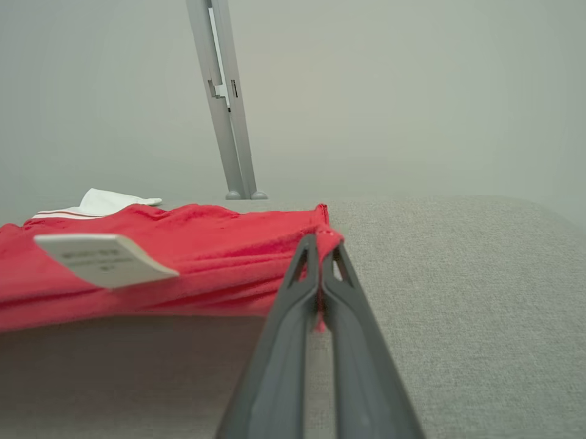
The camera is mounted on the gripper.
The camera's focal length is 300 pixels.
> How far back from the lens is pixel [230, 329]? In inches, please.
Estimated at 9.6 inches.
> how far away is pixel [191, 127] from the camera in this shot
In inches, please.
28.2 inches or so.
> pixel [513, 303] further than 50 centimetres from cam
No.
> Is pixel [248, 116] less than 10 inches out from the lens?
No.
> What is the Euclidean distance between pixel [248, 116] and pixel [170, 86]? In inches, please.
7.2 inches or so.
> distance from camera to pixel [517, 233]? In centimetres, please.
Approximately 33.2 centimetres.
